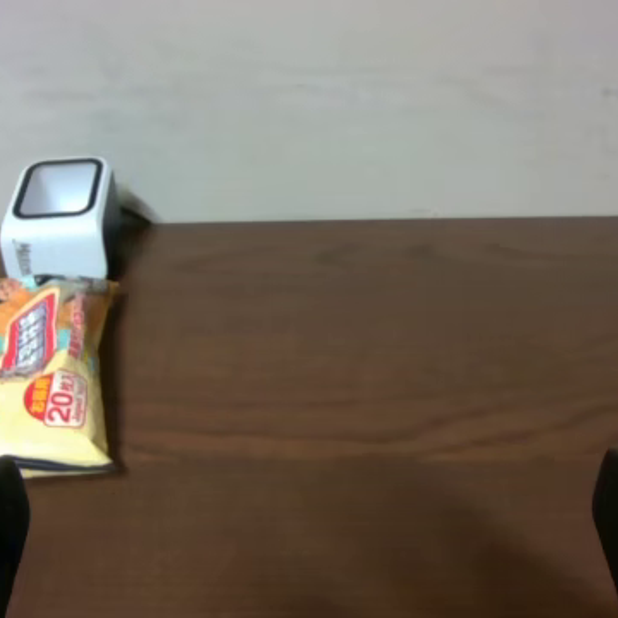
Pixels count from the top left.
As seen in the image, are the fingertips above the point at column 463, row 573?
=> Yes.
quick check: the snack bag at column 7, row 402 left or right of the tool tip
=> Going by the photo, left.
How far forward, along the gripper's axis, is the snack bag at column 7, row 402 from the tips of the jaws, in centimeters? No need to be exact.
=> 18cm ahead.
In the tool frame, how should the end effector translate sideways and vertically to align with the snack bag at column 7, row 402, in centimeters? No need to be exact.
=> You'd move 16cm left and 10cm down.
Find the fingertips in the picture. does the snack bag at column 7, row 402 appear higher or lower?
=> The snack bag at column 7, row 402 is higher in the picture.
